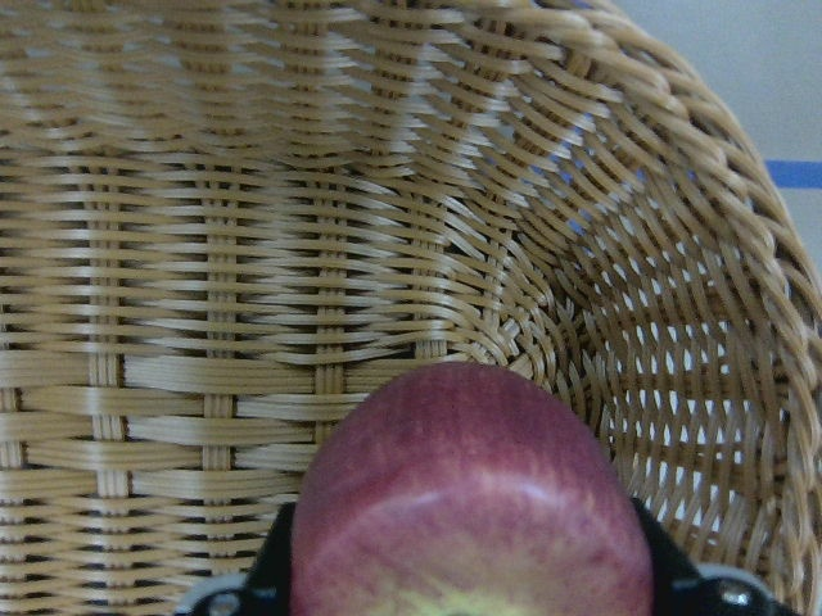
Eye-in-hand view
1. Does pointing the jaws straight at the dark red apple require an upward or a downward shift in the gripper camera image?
Up
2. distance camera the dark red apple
0.112m
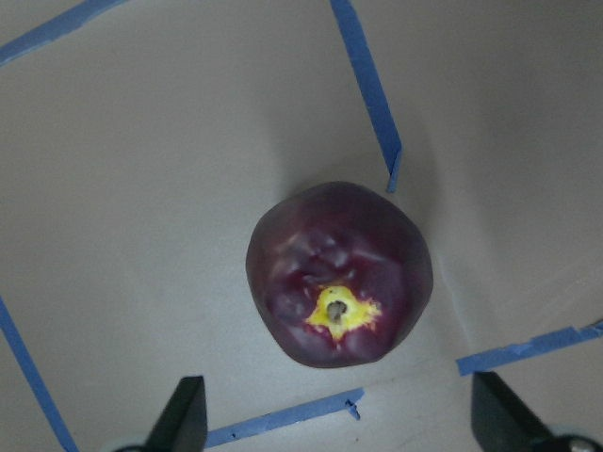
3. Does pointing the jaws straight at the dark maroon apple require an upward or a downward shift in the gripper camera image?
Up
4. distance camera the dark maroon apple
0.152m
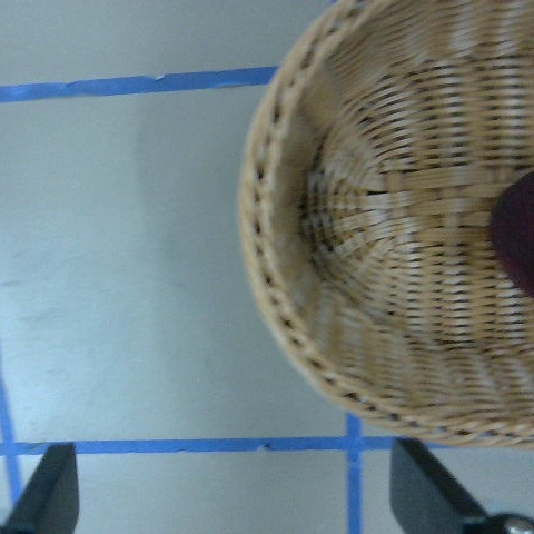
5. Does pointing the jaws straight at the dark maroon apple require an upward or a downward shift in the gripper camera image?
Up
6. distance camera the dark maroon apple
0.272m
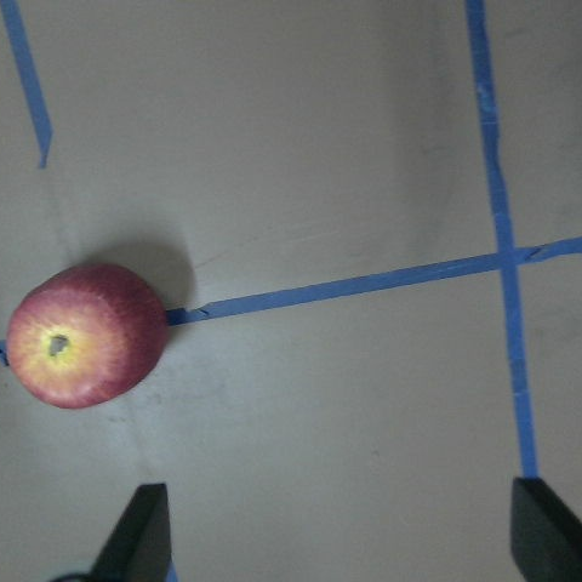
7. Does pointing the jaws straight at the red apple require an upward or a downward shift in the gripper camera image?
Up
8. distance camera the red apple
0.284m
